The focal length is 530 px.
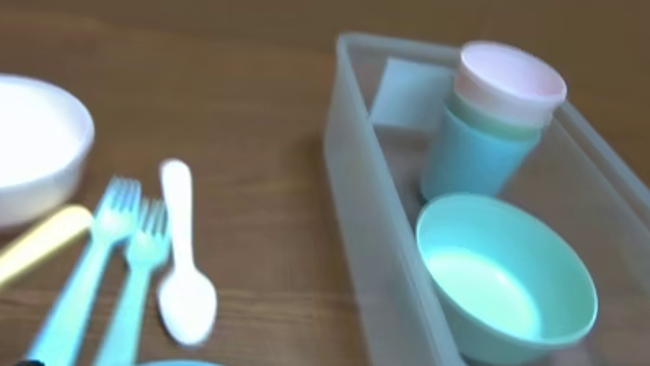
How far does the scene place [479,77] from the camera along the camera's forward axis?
0.368m

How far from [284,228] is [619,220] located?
0.232 meters

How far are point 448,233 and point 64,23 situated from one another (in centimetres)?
44.1

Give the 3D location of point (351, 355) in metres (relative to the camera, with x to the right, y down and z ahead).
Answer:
(0.015, 0.103, 0.313)

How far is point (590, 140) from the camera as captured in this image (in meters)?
0.393

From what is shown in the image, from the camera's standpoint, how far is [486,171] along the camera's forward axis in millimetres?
399

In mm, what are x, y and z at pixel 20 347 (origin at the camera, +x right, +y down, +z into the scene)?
(-158, 86, 267)

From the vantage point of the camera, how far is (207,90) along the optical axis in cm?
50.9

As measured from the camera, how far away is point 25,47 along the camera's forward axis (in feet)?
1.606

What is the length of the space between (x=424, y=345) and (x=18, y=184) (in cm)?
23.4

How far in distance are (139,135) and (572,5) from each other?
0.534 meters

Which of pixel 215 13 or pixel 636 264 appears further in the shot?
pixel 215 13

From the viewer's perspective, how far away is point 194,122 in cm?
46.2

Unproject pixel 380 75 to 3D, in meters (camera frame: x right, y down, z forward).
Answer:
(0.046, -0.089, 0.446)

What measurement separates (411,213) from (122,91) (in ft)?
0.904

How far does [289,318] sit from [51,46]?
14.51 inches

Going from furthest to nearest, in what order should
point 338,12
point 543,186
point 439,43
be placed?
point 439,43, point 338,12, point 543,186

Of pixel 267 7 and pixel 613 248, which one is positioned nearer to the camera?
pixel 613 248

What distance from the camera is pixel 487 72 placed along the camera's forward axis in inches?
14.85

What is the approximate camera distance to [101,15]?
56.6 centimetres

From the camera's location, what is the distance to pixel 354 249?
1.178 ft

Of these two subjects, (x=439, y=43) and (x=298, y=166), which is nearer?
(x=298, y=166)

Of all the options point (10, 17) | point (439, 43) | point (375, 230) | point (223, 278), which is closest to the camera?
point (375, 230)
